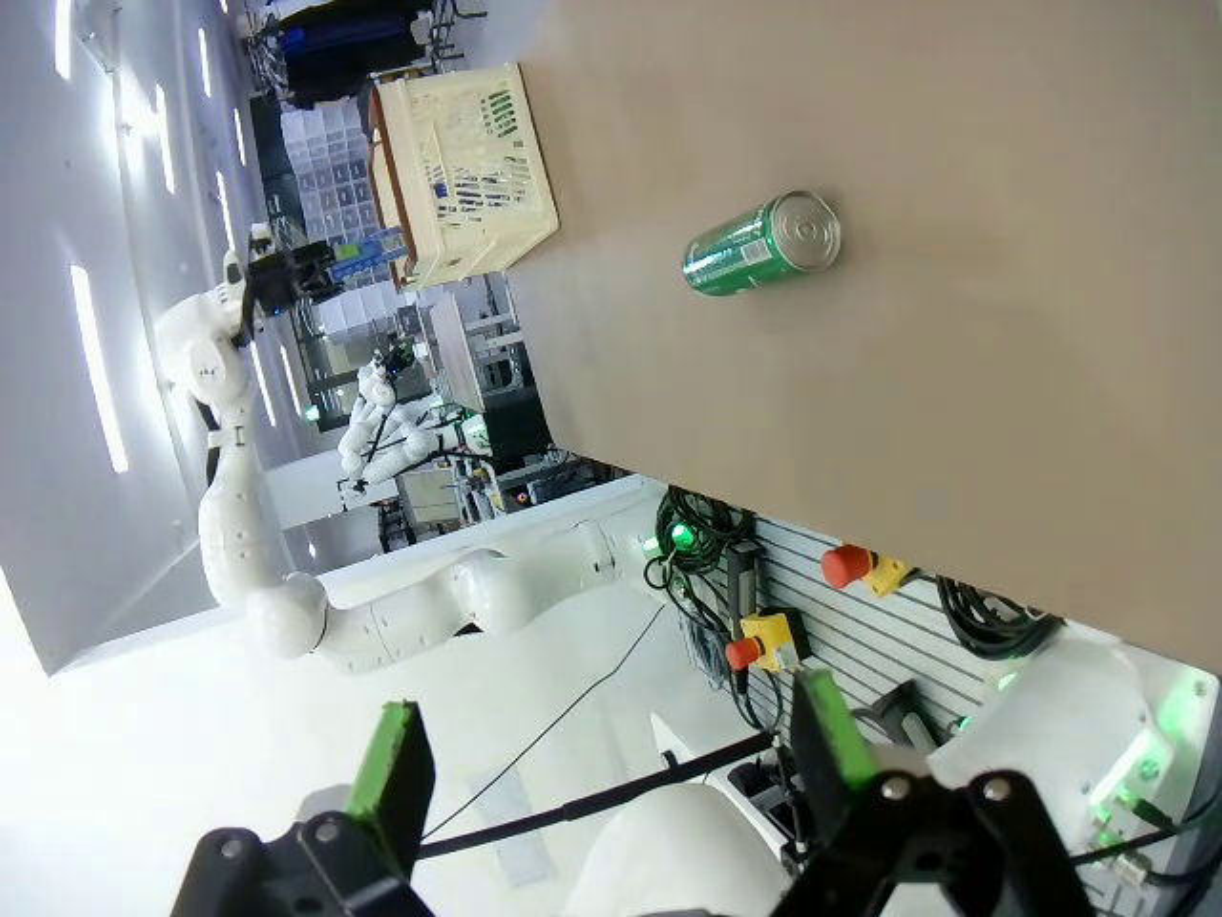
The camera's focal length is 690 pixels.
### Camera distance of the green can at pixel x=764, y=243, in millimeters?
401

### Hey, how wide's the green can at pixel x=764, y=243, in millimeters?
47

